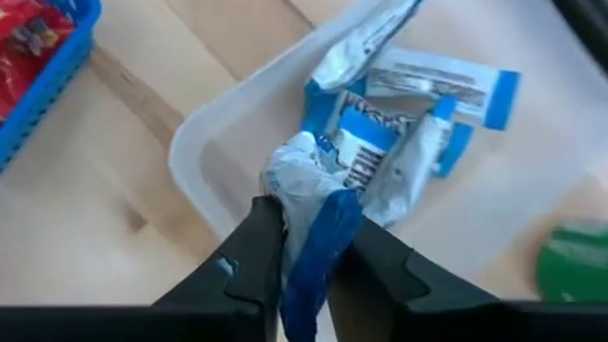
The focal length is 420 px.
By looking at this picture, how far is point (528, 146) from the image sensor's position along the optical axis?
0.277 meters

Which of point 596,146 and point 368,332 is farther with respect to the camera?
point 596,146

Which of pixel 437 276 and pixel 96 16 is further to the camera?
pixel 96 16

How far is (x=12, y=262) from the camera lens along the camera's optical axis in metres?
0.210

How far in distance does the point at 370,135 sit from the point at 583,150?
6.04 inches

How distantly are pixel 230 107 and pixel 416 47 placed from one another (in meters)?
0.120

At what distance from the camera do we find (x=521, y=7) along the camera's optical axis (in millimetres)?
280

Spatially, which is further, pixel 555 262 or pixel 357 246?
pixel 555 262

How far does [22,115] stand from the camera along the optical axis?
0.159m

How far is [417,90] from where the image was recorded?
238mm

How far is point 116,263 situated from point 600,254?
253 mm

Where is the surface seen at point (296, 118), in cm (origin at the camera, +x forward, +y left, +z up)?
(24.4, 0.5, 3.0)

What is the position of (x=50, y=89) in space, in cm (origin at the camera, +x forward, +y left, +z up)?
(17.1, 10.9, 3.5)

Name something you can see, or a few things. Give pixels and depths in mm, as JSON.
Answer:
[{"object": "blue-and-white candy bar", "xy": [309, 247], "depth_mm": 82}]

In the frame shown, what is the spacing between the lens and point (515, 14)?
0.916ft

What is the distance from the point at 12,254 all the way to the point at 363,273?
0.213m

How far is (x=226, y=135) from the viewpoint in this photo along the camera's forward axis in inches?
9.29

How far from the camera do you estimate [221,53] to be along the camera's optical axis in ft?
0.777
